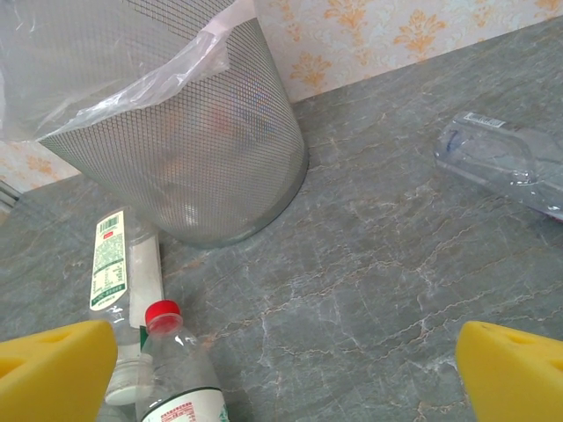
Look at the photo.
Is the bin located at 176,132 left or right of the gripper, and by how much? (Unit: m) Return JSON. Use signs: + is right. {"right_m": -0.087}
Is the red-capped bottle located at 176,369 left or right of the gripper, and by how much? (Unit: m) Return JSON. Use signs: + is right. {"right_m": -0.086}
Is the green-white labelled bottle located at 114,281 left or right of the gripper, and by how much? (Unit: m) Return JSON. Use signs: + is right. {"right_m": -0.167}
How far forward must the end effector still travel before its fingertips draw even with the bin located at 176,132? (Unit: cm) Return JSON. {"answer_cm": 20.3}
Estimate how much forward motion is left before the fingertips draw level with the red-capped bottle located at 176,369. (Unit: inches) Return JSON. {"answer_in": 4.7}
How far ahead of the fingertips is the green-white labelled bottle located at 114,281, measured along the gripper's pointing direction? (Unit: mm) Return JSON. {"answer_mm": 201}
